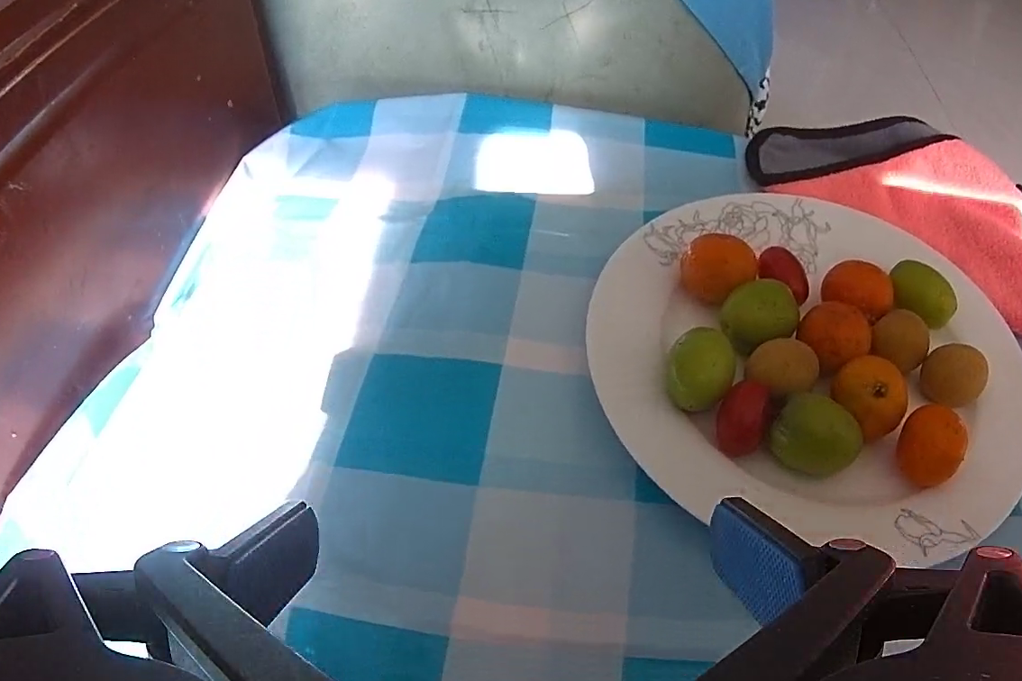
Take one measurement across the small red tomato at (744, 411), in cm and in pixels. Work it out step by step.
Real size ≈ 2.9 cm
Endpoints: (726, 455), (757, 382)
Apparent size = sqrt((757 - 726)^2 + (455 - 382)^2) = 79 px
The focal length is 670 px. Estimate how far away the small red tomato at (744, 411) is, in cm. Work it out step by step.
Distance from the camera = focal length * real size / apparent size = 670 * 2.9 / 79 = 24.6 cm
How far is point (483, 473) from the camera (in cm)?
24.4
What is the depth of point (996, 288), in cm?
27.8
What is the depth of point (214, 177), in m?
0.36
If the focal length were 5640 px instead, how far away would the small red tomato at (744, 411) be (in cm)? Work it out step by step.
Distance from the camera = focal length * real size / apparent size = 5640 * 2.9 / 79 = 207.0 cm
